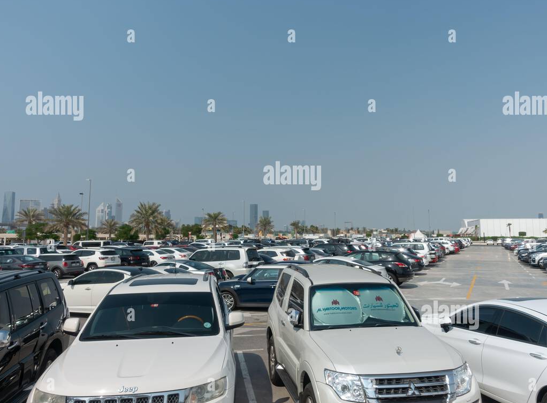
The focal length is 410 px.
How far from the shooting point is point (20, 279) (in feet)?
20.3

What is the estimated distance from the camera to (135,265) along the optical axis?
28.3 m

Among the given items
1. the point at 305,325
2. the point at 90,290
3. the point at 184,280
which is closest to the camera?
the point at 305,325

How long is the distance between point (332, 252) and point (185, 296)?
1089 inches

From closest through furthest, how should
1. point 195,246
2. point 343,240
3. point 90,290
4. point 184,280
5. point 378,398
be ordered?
point 378,398
point 184,280
point 90,290
point 195,246
point 343,240

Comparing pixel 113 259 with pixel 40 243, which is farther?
pixel 40 243

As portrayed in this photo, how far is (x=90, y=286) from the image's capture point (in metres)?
13.0

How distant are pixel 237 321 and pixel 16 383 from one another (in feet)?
9.30

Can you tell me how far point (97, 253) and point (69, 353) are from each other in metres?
25.2

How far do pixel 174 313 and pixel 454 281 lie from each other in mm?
19545

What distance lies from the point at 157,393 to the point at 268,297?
9367mm

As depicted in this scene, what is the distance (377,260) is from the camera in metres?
20.3

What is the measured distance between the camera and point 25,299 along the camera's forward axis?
6.17 meters

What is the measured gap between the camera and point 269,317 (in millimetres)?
7622

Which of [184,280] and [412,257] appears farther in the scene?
[412,257]

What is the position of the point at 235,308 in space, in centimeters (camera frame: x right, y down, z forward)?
(-120, 344, 1335)

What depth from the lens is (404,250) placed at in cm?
2825

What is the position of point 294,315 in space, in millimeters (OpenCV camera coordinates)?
(287, 1530, 5509)

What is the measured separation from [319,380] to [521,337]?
2.98 m

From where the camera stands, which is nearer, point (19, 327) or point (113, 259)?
point (19, 327)

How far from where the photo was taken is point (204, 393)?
13.0 ft

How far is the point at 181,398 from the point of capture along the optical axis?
12.6ft

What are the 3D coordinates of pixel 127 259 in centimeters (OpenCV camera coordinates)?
(-961, 384, 2768)
